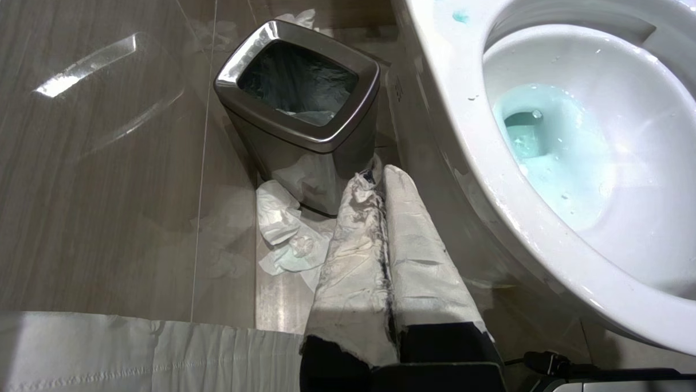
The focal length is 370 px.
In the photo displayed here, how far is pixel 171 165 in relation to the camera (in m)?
0.45

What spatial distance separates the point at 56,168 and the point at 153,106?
6.39 inches

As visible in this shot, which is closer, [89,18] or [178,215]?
[89,18]

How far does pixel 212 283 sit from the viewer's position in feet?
1.72

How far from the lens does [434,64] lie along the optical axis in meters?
0.36

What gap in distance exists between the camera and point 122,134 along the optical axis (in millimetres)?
364

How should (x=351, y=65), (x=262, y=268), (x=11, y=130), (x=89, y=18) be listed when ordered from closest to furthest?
(x=11, y=130) < (x=89, y=18) < (x=351, y=65) < (x=262, y=268)

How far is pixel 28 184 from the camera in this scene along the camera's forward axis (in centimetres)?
25.3

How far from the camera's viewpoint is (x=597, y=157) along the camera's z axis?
0.50m

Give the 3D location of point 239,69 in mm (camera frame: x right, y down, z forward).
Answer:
(-159, -187, 552)

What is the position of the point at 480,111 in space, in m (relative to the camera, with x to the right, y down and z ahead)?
(0.120, -0.076, 0.340)

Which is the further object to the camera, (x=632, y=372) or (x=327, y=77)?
(x=327, y=77)

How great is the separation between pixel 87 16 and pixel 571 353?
816 mm

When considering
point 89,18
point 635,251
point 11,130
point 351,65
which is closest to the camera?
point 11,130

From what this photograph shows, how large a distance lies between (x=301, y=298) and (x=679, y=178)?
1.918ft

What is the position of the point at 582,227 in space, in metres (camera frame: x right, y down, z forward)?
(0.273, 0.037, 0.434)

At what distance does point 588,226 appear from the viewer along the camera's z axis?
1.426 feet

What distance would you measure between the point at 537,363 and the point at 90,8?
2.133 feet

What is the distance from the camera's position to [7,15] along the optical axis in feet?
0.82

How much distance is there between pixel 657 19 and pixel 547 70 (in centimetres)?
12.9

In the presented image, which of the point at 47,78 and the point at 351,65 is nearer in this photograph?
the point at 47,78

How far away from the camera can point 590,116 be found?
1.706 ft

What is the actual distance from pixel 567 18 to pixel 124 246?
2.010 feet
